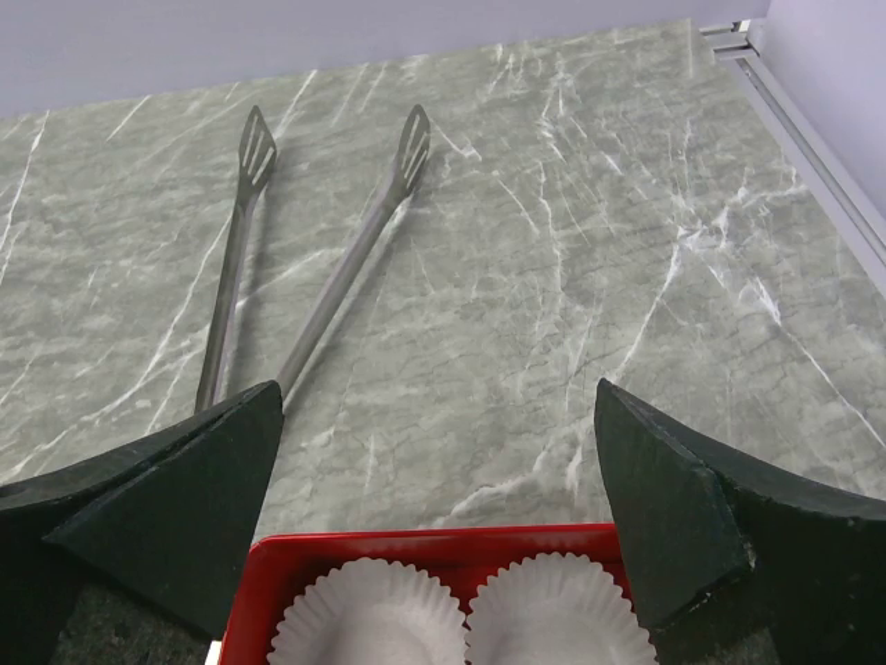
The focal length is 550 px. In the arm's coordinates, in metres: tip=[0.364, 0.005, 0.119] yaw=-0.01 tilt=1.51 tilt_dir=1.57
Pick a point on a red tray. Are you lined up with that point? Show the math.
Red tray: pixel (463, 557)
Spot straight below the gripper: (473, 521)
Offset right in the image ≈ -0.002 m
Offset up in the image ≈ -0.020 m
Image right, in the arm's axes = (cos(yaw), sin(yaw)) = (cos(-0.01), sin(-0.01)) = (1.000, -0.010)
Image up, in the arm's axes = (-sin(yaw), cos(yaw)) = (0.010, 1.000)
Move = offset right × image right + offset up × image up = -0.002 × (1.000, -0.010) + (-0.020) × (0.010, 1.000) = (-0.002, -0.020) m
Target = tip + move = (0.364, 0.005) + (-0.002, -0.020) = (0.362, -0.015) m
Length of the move = √((-0.002)² + (-0.020)²) = 0.02010 m
Lined up (within 0.02 m)? 0.02010 ≥ 0.02, so no
